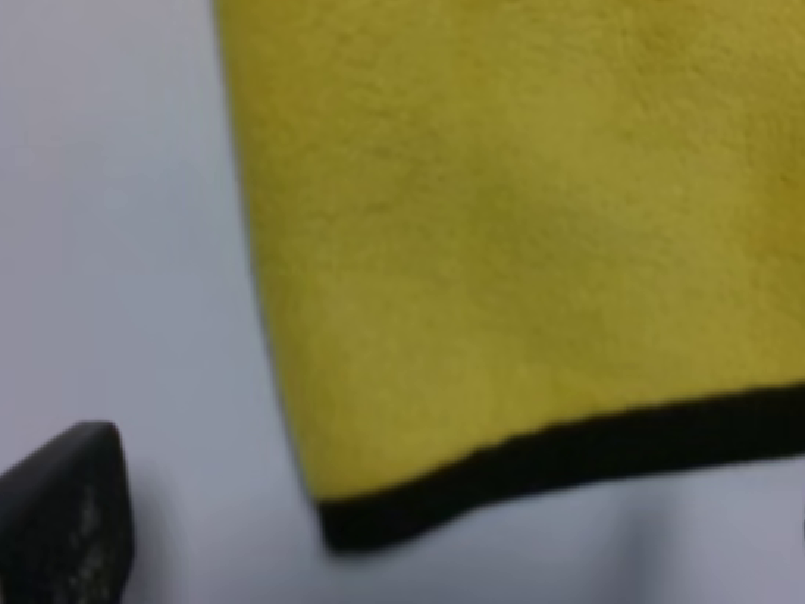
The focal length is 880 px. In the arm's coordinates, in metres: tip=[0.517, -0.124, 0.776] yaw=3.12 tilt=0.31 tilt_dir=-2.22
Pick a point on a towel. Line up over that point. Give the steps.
Towel: at (573, 149)
Spot straight below the gripper: (423, 404)
Offset right in the picture ~ 0.028 m
Offset up in the picture ~ 0.044 m
Picture right, in the arm's axes = (cos(yaw), sin(yaw)) = (cos(3.12), sin(3.12)) = (-1.000, 0.022)
Picture up, in the arm's axes = (-sin(yaw), cos(yaw)) = (-0.022, -1.000)
Move = offset right * picture right + offset up * picture up = 0.028 * (-1.000, 0.022) + 0.044 * (-0.022, -1.000) = (-0.029, -0.043) m
Goal = tip + move = (0.517, -0.124) + (-0.029, -0.043) = (0.488, -0.167) m
Length of the move = sqrt((-0.029)**2 + (-0.043)**2) = 0.052 m
Lined up to begin with (within 0.02 m)? 0.052 >= 0.02, so no
